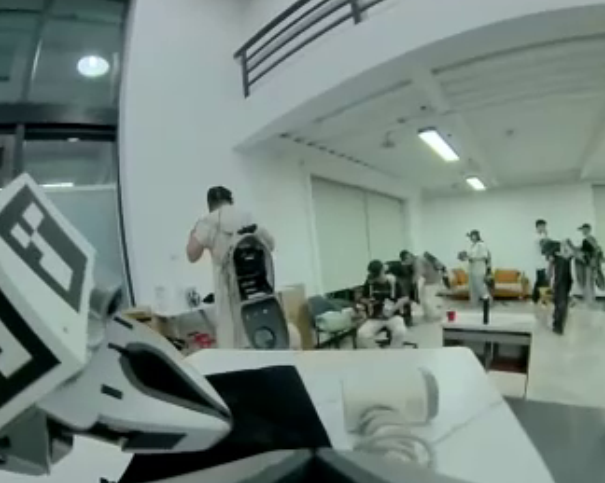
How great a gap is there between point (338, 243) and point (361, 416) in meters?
4.31

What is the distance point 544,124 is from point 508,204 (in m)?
2.29

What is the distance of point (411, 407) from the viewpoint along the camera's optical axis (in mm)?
267

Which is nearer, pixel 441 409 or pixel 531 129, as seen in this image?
pixel 441 409

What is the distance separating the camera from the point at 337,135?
3.71 metres

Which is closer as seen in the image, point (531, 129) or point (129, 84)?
point (129, 84)

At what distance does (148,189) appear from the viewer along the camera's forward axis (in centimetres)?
250.7

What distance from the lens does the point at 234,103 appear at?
3.23 metres

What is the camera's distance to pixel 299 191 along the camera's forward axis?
3835mm

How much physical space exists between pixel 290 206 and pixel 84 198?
90.40 inches

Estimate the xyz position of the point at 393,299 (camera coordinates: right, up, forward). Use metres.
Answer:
(1.040, -0.640, 3.080)

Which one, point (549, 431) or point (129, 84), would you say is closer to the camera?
point (549, 431)

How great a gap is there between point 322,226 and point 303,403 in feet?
12.95

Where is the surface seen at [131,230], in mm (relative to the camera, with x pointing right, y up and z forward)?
(-1514, 151, 2359)

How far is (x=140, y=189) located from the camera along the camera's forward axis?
96.90 inches

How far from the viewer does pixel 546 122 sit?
113.43 inches

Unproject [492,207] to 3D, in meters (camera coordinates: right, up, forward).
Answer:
(3.727, 0.818, 5.051)

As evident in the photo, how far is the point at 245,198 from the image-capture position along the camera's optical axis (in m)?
3.22

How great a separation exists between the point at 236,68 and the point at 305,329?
10.957 ft

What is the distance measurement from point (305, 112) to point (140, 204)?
67.18 inches

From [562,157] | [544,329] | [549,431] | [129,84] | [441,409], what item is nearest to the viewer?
[441,409]

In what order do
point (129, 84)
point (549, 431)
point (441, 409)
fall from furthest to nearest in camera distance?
point (129, 84) → point (549, 431) → point (441, 409)

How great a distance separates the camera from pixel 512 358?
156.4 centimetres
